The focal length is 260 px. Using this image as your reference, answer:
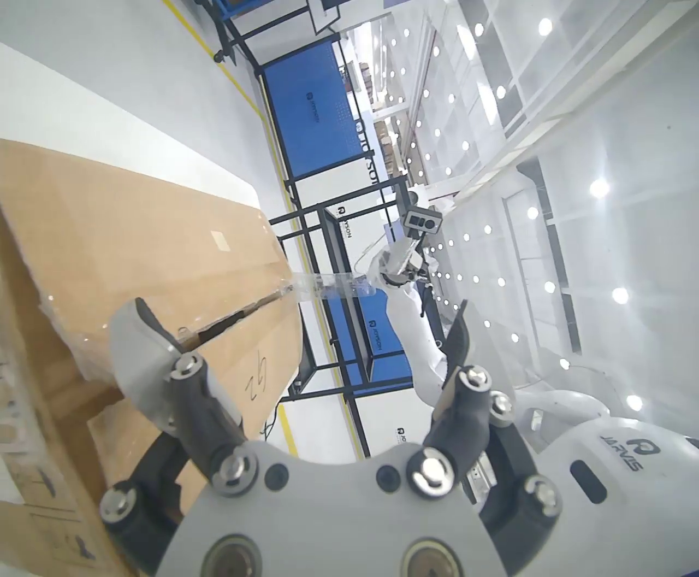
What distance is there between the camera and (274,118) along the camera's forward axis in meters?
3.162

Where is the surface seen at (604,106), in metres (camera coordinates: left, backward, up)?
(-3.702, -3.172, 2.551)

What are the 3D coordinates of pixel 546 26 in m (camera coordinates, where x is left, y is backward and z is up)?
(-2.815, -3.018, 3.531)

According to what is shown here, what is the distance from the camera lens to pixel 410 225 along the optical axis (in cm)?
49.0

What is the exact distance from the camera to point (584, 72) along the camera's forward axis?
2.860 m

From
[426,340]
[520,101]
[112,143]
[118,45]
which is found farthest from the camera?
[520,101]

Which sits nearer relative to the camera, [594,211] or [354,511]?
[354,511]

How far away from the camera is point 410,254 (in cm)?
39.4

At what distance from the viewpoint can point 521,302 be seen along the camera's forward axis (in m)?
4.465

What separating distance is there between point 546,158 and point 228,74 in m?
4.476

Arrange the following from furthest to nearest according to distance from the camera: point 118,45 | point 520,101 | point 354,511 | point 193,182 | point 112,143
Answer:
1. point 520,101
2. point 118,45
3. point 193,182
4. point 112,143
5. point 354,511

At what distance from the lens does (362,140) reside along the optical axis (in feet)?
9.856

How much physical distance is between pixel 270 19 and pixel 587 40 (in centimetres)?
387.0

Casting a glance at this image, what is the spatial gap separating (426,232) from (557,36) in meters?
5.002

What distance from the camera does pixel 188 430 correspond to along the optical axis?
6.5cm

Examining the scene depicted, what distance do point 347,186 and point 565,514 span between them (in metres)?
3.196

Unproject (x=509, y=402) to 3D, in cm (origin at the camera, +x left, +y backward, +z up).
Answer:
(-5.5, -8.0, -3.4)

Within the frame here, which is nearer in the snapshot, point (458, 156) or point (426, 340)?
point (426, 340)

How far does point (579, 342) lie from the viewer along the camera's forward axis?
3951 mm

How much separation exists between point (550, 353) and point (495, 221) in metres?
2.469

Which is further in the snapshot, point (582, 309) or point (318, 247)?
point (582, 309)

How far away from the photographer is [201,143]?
66.38 inches

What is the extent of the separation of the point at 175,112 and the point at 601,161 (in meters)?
5.400
